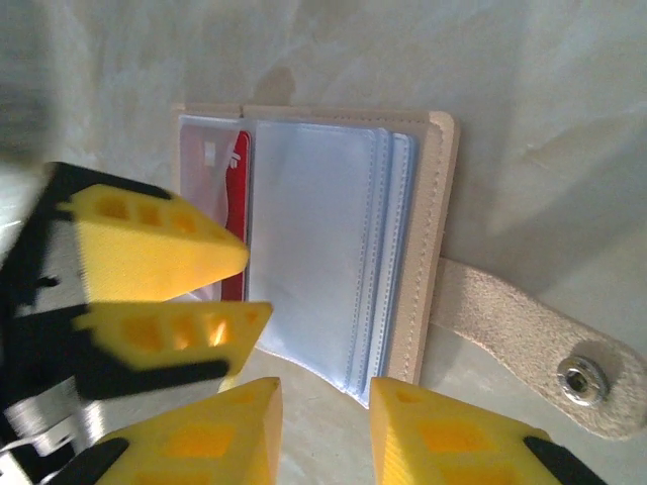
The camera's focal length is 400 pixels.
the surface at (x=120, y=391) depth (from camera):
0.093 meters
the surface at (x=80, y=291) camera depth:
0.130 meters
the surface at (x=449, y=125) compared to the surface at (x=393, y=341), nearer:
the surface at (x=449, y=125)
est. distance the surface at (x=464, y=227) to the surface at (x=449, y=125):
0.029 meters
distance camera to the surface at (x=464, y=227):
0.116 meters
distance camera to the surface at (x=277, y=113):
0.162 meters
the surface at (x=335, y=205) range from camera:
0.146 meters
